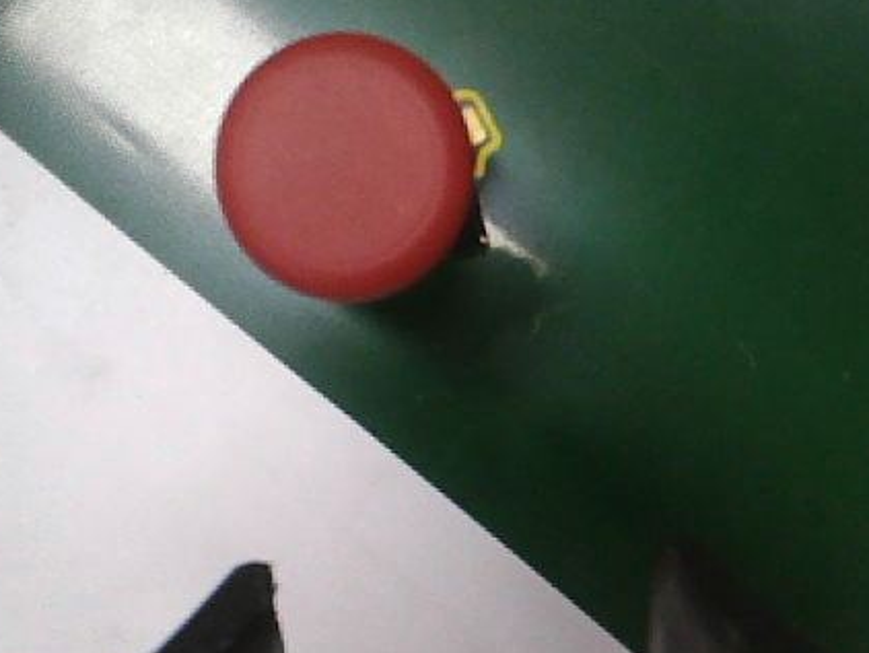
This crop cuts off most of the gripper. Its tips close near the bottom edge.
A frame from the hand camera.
Input: Are the gripper fingertips closer than 10cm to the red button?
1. No 2. Yes
Output: 2
